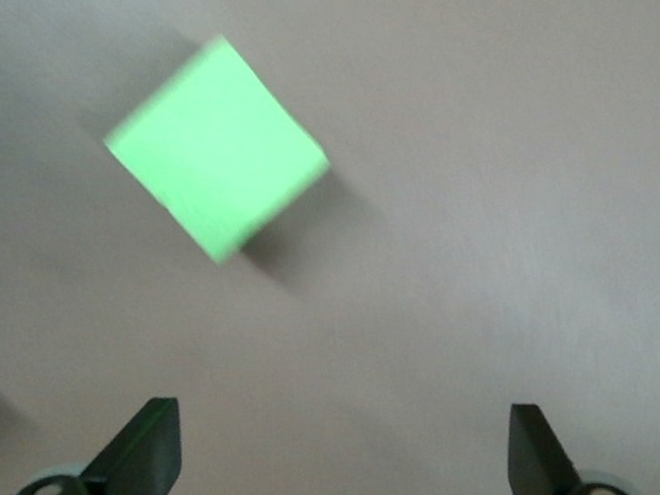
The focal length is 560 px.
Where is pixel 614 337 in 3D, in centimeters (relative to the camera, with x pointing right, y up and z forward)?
(16.0, -5.1, 30.4)

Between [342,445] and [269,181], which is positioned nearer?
[269,181]

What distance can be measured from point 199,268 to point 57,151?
8.4 centimetres

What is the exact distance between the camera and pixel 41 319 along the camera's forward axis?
279mm

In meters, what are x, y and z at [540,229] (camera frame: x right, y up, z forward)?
(0.113, 0.010, 0.291)

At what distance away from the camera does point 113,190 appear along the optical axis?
27.2cm

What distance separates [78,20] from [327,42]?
0.113m

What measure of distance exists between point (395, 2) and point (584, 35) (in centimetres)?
10.1

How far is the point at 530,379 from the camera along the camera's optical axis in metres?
0.304

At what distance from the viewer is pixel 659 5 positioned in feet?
0.907

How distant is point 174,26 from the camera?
26.2 cm

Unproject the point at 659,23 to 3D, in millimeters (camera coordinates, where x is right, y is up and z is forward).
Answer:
(176, 119, 278)

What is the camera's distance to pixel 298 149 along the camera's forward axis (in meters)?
0.216

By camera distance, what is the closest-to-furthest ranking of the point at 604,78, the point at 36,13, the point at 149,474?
the point at 149,474
the point at 36,13
the point at 604,78

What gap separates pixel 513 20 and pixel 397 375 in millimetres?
193

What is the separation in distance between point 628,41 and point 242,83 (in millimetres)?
208

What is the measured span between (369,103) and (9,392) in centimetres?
22.2

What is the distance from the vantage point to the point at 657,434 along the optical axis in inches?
12.41

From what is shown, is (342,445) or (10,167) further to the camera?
(342,445)

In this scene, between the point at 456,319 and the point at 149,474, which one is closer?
the point at 149,474

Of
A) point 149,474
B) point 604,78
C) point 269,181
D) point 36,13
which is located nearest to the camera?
point 149,474

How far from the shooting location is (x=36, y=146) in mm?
267

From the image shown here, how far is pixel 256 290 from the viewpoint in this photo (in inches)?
11.21
